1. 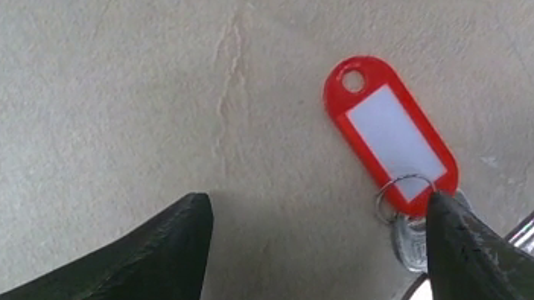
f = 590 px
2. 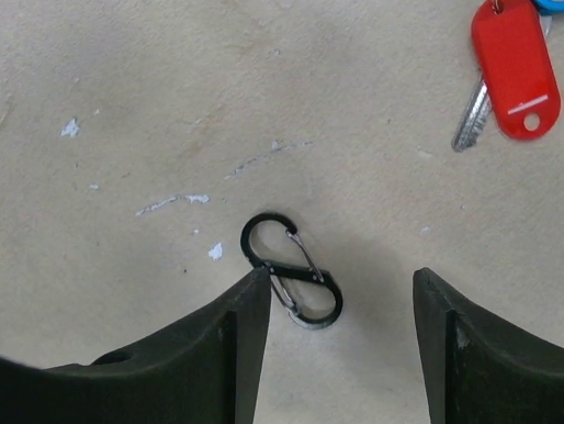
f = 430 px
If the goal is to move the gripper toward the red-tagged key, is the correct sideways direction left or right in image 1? Right.
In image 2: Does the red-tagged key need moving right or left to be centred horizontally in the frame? Left.
